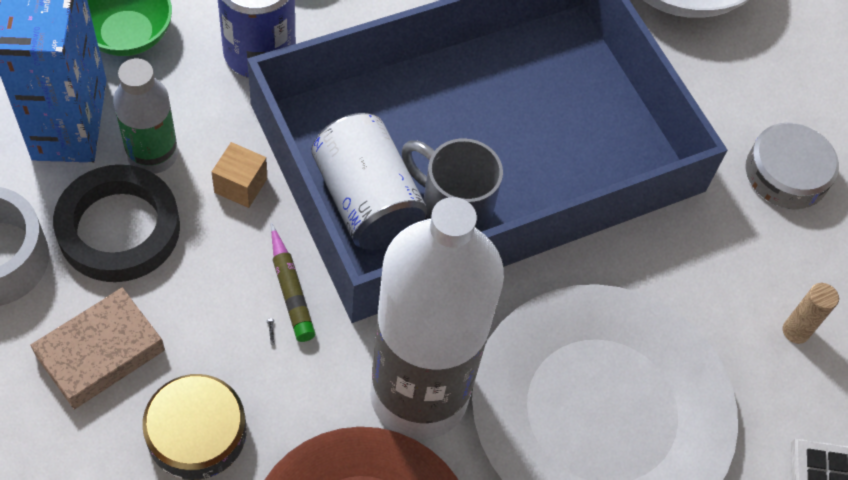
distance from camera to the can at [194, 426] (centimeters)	102.5
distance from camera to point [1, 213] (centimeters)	112.7
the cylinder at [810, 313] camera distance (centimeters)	109.6
